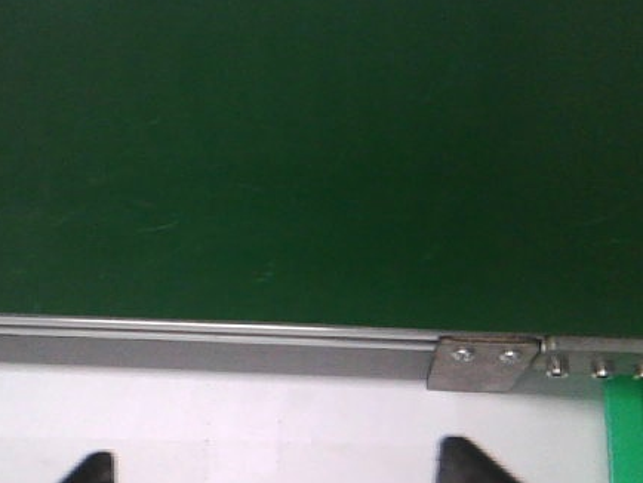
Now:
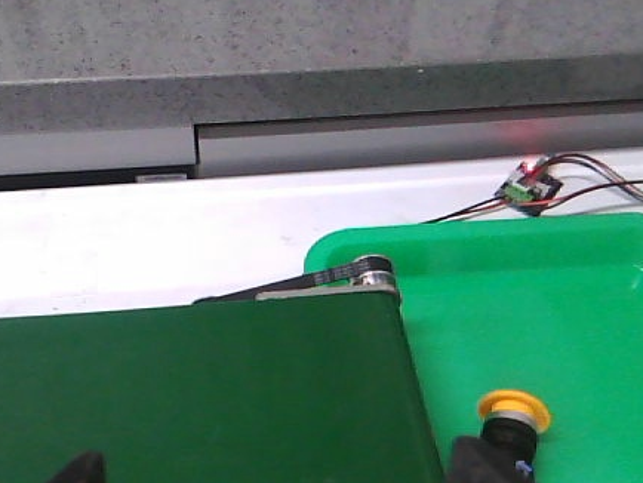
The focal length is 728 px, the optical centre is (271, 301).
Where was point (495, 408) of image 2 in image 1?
out of view
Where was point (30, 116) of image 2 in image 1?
out of view
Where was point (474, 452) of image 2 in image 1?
on the gripper
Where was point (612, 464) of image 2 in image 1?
out of view
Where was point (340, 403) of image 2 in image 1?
[636, 130]
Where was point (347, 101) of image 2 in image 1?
out of view
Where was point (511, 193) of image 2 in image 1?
out of view
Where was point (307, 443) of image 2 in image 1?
[585, 179]
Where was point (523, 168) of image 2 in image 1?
out of view
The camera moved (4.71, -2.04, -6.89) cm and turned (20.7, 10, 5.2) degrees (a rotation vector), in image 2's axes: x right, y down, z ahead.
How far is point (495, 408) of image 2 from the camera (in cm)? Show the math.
In image 1: out of view, so can't triangulate
Estimated depth ≈ 39.9 cm
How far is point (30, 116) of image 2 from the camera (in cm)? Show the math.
In image 1: out of view, so can't triangulate
Estimated depth ≈ 49.5 cm
